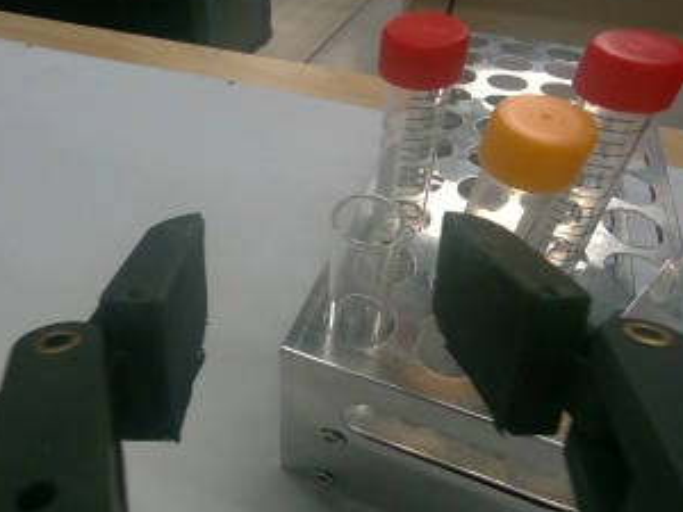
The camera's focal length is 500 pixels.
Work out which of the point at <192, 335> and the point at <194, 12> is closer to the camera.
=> Closer: the point at <192, 335>
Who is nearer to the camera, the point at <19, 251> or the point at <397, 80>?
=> The point at <397, 80> is closer to the camera.
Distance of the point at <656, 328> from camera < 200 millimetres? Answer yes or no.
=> Yes
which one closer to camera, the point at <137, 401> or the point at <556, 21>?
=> The point at <137, 401> is closest.
